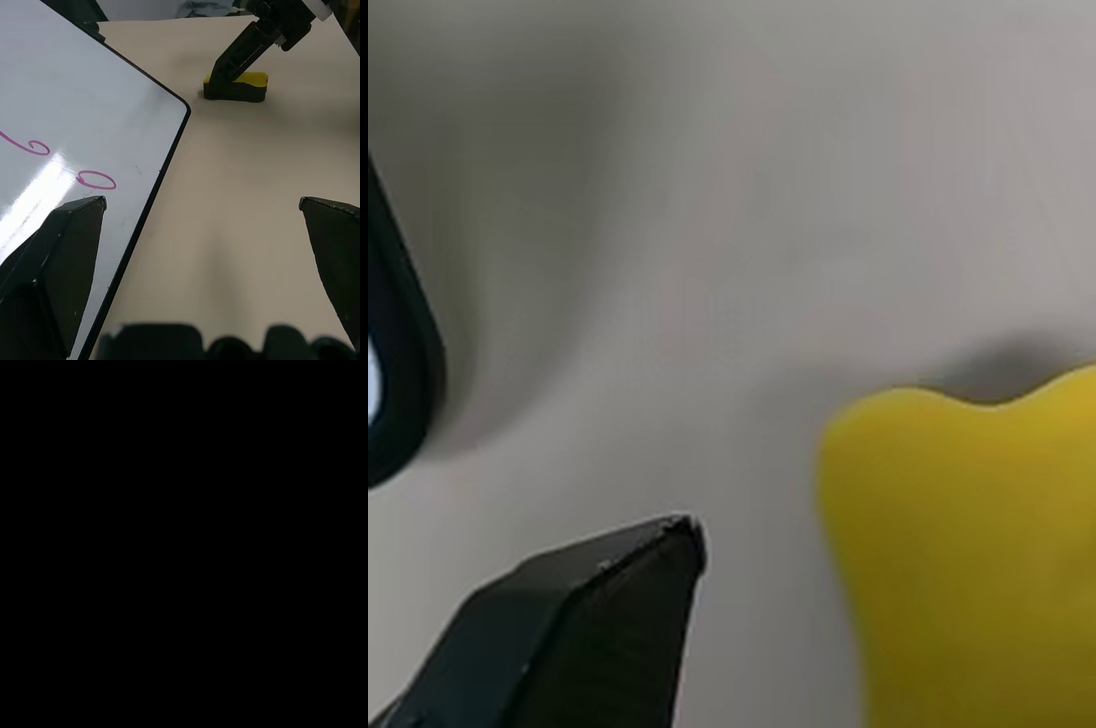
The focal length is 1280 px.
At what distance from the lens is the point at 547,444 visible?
124 mm

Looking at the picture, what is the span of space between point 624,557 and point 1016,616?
1.19 inches

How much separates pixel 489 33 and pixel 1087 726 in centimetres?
7.8

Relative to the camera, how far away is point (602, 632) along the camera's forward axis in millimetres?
82

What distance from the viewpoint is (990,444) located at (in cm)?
10.0

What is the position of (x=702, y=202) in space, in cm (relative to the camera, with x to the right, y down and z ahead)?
(-0.2, -1.5, 12.0)

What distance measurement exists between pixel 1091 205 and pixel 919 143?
16 millimetres

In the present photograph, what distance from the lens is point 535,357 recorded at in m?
0.12

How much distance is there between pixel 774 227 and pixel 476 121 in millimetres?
28

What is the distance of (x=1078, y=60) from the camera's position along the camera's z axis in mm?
110

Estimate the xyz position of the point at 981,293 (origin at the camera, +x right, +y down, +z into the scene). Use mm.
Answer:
(23, -7, 115)

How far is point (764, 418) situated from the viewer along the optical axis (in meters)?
0.12

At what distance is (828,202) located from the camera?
0.12m

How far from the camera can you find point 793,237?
0.12 meters

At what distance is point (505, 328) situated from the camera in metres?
0.12

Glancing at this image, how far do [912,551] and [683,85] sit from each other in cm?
4.8

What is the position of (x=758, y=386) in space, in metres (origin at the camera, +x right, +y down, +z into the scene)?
(0.003, 0.002, 0.121)
